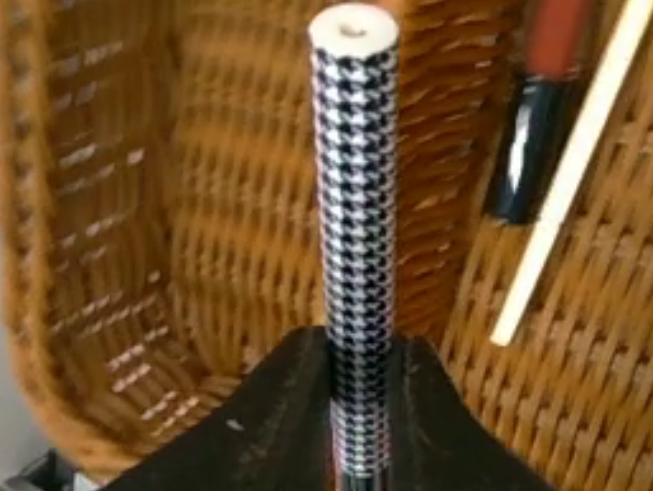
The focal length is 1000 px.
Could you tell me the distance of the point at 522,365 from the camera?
0.264 m

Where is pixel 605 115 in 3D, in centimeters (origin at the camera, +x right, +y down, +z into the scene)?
(6.2, -2.9, 21.8)

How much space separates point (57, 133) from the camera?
0.855 ft

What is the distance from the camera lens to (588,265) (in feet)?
0.793

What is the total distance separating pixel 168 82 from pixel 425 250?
0.311 feet

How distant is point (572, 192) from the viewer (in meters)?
0.230

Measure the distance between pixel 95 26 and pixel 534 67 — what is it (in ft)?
0.369

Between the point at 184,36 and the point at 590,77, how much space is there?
118mm

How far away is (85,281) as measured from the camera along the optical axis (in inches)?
11.74

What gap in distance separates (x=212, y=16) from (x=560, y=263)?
0.116 meters

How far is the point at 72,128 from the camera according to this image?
26.5 cm

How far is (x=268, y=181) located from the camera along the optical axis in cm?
28.8

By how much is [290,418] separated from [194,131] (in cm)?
19.0

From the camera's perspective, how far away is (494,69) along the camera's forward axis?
22.4 centimetres

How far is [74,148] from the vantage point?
0.269m

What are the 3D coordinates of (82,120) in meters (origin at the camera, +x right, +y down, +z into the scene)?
(-0.064, -0.033, 0.267)

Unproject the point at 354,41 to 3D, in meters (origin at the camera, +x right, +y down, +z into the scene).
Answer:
(0.003, -0.021, 0.104)
